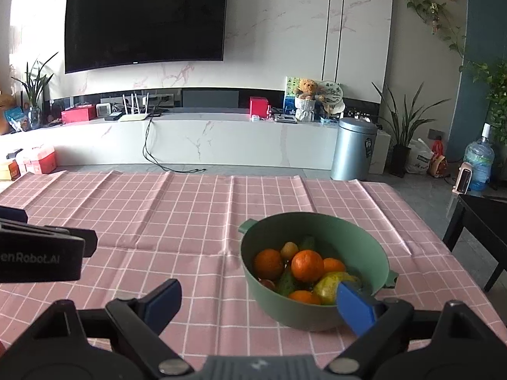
Edge to edge, the large orange citrus fruit @ (308, 265) spans 4.1 centimeters.
Between the bowl @ (340, 239) and the large orange citrus fruit @ (308, 265), the one that comes first in depth is the large orange citrus fruit.
